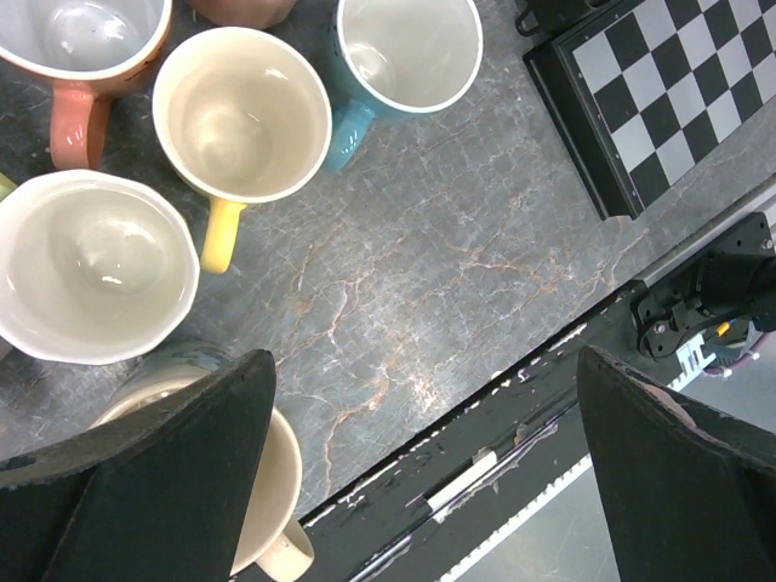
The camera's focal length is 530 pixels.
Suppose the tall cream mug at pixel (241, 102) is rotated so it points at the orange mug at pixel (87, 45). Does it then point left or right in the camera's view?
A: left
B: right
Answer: A
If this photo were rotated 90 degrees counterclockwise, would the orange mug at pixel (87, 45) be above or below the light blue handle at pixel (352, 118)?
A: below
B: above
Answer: A
